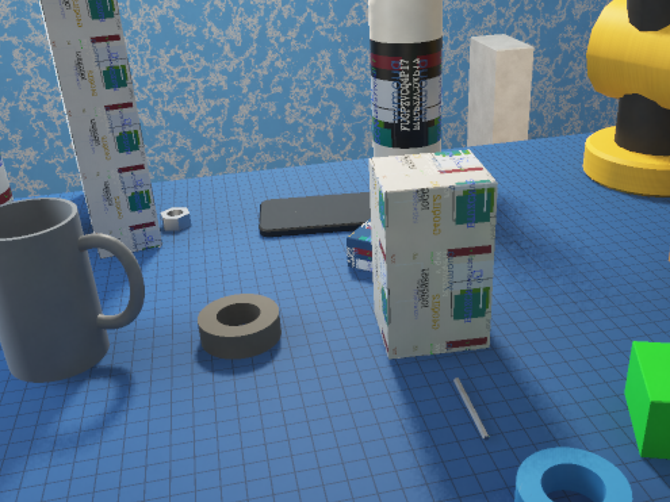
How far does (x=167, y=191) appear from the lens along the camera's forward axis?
806mm

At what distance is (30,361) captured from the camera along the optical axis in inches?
19.36

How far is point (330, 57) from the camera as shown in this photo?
2883 mm

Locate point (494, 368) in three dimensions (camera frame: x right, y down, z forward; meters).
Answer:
(0.108, 0.079, 0.482)

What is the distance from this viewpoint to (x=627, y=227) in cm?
66.1

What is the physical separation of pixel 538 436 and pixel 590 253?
248 millimetres

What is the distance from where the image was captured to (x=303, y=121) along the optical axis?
115.92 inches

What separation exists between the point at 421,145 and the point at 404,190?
341 mm

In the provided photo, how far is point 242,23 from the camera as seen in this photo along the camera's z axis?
269.1cm

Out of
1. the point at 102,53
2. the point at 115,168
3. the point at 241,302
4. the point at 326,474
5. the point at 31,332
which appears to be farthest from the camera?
the point at 115,168

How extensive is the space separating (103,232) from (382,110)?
12.19 inches

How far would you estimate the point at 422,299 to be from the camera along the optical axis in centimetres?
47.9

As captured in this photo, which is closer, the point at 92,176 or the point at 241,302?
the point at 241,302

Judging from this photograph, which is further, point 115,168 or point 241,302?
point 115,168

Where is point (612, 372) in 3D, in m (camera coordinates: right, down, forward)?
(0.183, 0.080, 0.470)

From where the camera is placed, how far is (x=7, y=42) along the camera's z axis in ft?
7.900

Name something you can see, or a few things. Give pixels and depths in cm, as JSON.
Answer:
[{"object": "phone", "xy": [314, 214], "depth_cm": 70.7}, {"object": "nut", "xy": [176, 219], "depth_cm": 70.4}]

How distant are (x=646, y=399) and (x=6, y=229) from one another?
0.427 metres
